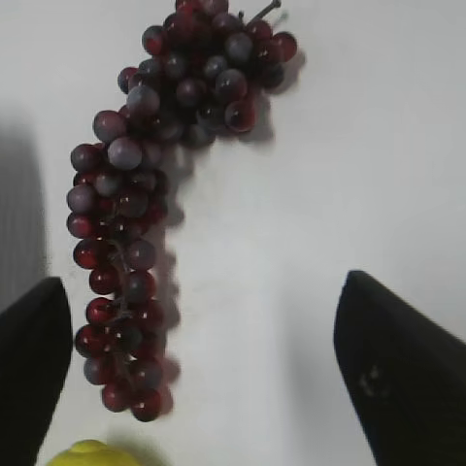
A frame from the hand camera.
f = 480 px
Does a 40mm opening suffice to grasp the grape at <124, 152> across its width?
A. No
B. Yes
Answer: B
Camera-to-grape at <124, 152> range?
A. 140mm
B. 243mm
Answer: B
